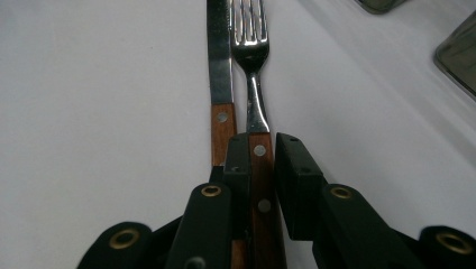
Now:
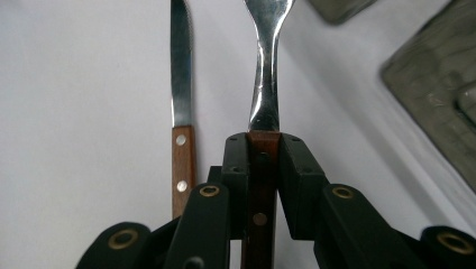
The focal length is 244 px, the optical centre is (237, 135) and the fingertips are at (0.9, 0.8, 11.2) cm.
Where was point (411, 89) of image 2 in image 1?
[473, 71]
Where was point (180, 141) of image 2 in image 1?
[221, 118]
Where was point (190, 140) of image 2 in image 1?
[232, 118]
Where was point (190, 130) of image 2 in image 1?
[232, 107]
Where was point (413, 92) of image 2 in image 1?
[475, 75]
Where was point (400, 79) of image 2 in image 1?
[459, 61]
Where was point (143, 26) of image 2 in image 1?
[179, 12]
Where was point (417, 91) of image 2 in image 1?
out of view
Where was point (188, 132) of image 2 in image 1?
[230, 110]
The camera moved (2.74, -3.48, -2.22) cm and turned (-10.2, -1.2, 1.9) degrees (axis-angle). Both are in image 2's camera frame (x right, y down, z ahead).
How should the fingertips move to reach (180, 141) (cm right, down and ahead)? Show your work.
Same point in image 1: (221, 118)
Lens distortion: small
Corrected for the turn = (221, 118) rotated by (10.2, 1.2, -1.9) degrees = (224, 74)
Shift in y = 74 - 141 = -67 px
Pixels from centre = 74 - 135 = -61 px
Depth = (focal length * move down - pixels from centre * move ahead) / shift = (244 * (-3.48) - (-61) * (-2.22)) / (-67) = (-849.12 - 135.42) / (-67) = -984.54 / (-67) = 14.7 cm
Right of the camera = (x - centre x) * depth / focal length = (180 - 237) * 14.7 / 244 = -3.4 cm
Down from the camera = (y - centre y) * depth / focal length = (141 - 135) * 14.7 / 244 = 0.4 cm
From the fingertips = (right, down, depth) - fingertips = (-3.4, 0.4, 14.7) - (0.9, 0.8, 11.2) = (-4.3, -0.4, 3.5) cm
Between the fingers? no
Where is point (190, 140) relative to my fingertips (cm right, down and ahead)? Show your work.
Same point in image 1: (232, 118)
Lens distortion: small
Corrected for the turn = (232, 118) rotated by (10.2, 1.2, -1.9) degrees = (236, 73)
Shift in y = 73 - 140 = -67 px
Pixels from centre = 73 - 135 = -62 px
Depth = (focal length * move down - pixels from centre * move ahead) / shift = (244 * (-3.48) - (-62) * (-2.22)) / (-67) = (-849.12 - 137.64) / (-67) = -986.76 / (-67) = 14.7 cm
Right of the camera = (x - centre x) * depth / focal length = (190 - 237) * 14.7 / 244 = -2.8 cm
Down from the camera = (y - centre y) * depth / focal length = (140 - 135) * 14.7 / 244 = 0.3 cm
From the fingertips = (right, down, depth) - fingertips = (-2.8, 0.3, 14.7) - (0.9, 0.8, 11.2) = (-3.7, -0.5, 3.5) cm
Between the fingers? no
